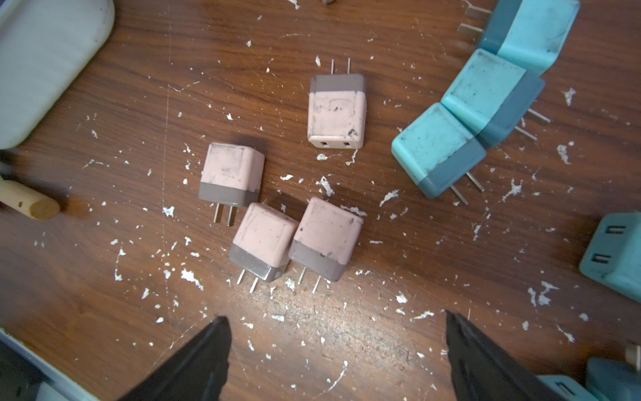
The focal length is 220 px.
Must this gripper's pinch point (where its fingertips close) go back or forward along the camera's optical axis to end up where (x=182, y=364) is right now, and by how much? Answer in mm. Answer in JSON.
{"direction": "back", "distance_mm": 20}

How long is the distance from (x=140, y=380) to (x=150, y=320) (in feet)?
0.172

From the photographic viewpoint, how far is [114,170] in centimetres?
23.5

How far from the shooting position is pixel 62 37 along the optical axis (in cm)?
22.3

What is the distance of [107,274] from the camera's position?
229 millimetres

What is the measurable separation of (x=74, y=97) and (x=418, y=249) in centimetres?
39.3

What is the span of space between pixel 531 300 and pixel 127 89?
40.2cm

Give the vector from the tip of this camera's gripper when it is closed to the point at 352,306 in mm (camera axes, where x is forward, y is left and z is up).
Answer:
(81, -18, -26)

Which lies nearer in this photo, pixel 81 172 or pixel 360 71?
pixel 360 71

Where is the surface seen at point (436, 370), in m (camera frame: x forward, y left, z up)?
(0.161, -0.078, -0.113)

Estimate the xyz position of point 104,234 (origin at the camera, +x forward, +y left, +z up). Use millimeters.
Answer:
(233, 234, -31)

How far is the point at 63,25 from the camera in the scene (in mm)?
219

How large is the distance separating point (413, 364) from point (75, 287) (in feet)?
1.113

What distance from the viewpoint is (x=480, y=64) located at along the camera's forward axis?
0.469 feet

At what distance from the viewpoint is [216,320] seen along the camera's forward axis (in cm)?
9.7

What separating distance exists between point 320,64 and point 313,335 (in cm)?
21.2

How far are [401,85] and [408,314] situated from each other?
0.541ft

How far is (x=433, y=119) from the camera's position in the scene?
0.147 meters

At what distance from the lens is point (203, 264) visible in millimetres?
207

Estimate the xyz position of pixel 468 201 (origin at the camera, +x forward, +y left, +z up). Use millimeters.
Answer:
(164, -102, 0)

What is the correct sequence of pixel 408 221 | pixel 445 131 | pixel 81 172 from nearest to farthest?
pixel 445 131
pixel 408 221
pixel 81 172

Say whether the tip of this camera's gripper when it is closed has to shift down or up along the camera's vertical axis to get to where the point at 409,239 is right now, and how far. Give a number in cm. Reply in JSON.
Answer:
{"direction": "up", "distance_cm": 2.4}

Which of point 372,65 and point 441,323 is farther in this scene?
point 372,65

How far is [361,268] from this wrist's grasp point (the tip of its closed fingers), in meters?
0.085

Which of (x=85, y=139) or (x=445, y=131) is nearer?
(x=445, y=131)

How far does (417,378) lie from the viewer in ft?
0.537

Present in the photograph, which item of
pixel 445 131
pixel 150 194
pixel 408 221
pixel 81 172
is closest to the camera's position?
pixel 445 131
